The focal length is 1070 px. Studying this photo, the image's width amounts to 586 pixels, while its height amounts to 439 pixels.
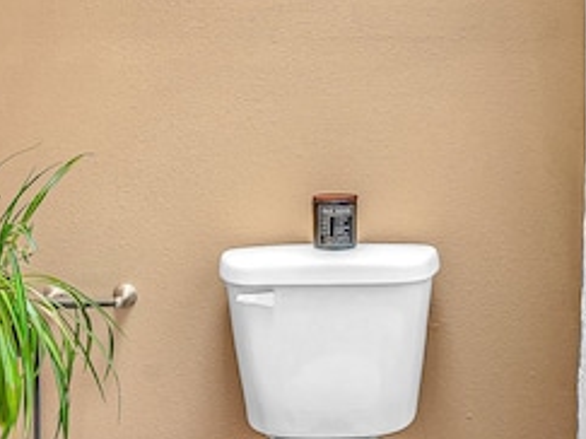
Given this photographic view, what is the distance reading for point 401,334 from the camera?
2288 millimetres

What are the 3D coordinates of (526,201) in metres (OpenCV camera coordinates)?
(0.53, -0.04, 2.48)

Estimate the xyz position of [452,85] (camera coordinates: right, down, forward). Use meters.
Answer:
(0.36, -0.31, 2.45)

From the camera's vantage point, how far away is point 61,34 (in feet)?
7.90

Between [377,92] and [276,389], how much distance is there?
703 mm

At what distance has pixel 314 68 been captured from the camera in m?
2.44

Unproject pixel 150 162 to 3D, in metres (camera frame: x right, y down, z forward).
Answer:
(-0.33, -0.13, 2.45)

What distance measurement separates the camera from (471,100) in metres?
2.45

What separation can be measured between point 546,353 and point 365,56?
79 cm

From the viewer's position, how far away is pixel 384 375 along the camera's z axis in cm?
228

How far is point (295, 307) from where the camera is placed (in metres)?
2.26

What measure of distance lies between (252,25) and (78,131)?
470 mm

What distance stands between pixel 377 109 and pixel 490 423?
76 cm

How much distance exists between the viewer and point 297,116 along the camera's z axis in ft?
8.02

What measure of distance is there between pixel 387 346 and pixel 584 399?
0.39 m

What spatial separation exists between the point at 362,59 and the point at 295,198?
0.35 m

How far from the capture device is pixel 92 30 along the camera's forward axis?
2.41 metres

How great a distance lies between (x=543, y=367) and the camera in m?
2.53
